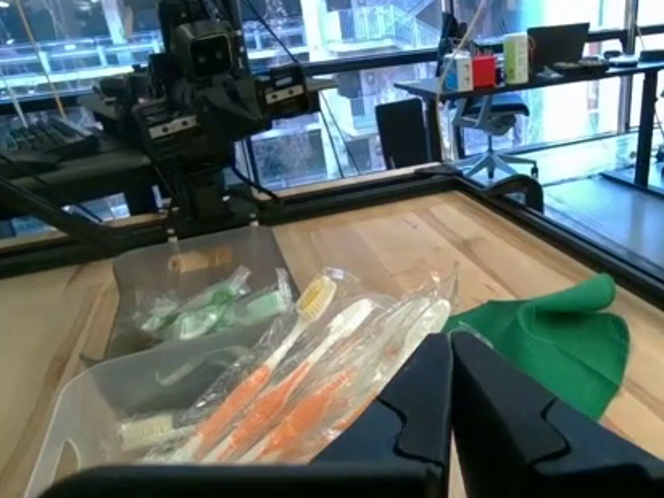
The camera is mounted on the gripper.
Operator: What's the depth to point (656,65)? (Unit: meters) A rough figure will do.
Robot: Roughly 2.59 meters.
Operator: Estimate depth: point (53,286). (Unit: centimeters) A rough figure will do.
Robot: Estimated at 67 centimeters.
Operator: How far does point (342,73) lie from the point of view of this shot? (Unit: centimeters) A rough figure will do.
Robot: 357 centimeters from the camera.
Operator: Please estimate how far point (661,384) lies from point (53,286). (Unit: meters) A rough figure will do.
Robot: Approximately 0.65 meters.
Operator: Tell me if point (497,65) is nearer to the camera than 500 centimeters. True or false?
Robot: true
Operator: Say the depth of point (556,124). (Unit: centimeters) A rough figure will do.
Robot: Close to 418 centimeters.
